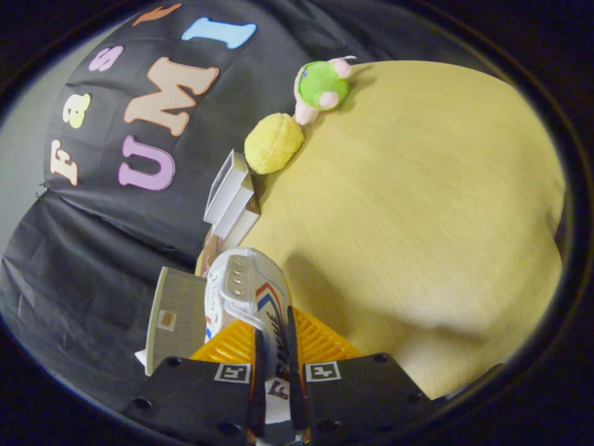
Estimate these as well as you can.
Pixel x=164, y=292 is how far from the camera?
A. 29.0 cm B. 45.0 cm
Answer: A.
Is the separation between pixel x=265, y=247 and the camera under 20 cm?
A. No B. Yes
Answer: A.
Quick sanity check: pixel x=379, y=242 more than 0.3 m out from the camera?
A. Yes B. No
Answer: B.
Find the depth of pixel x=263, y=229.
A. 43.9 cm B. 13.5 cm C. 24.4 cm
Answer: A.
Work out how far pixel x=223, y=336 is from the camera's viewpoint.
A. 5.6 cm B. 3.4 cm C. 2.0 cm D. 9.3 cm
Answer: D.
